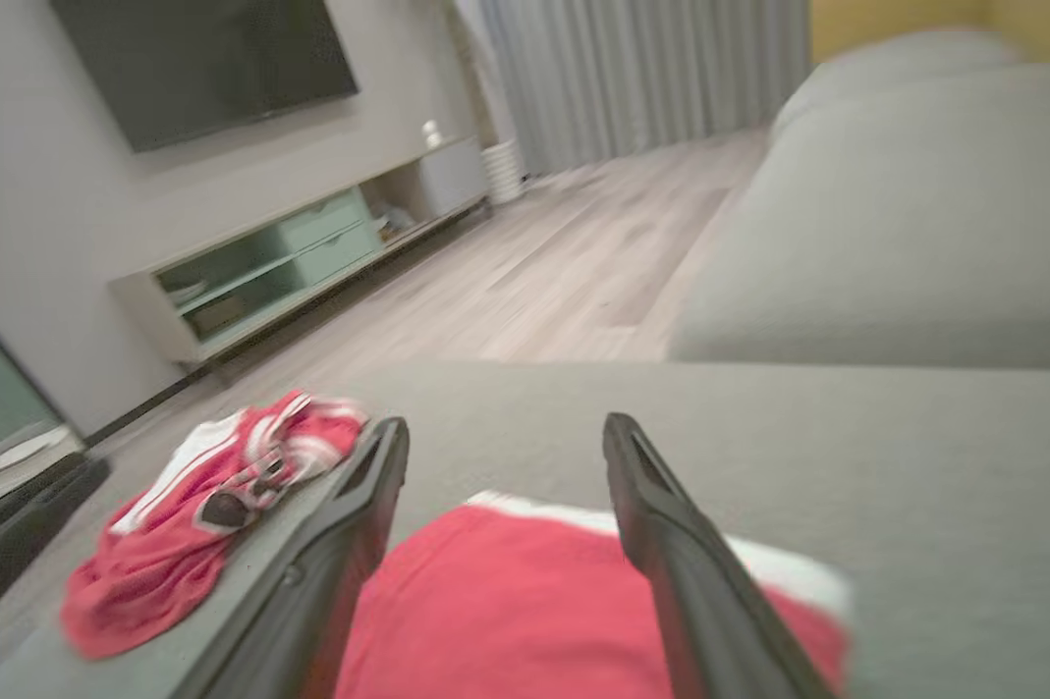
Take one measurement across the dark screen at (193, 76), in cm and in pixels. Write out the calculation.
Actual size ≈ 118.0 cm
Opposite edges: (89, 76), (352, 76)
Size in pixels = 352 - 89 = 263 px
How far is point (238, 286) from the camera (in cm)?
208.0
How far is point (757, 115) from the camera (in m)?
2.984
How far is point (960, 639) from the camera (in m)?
0.159
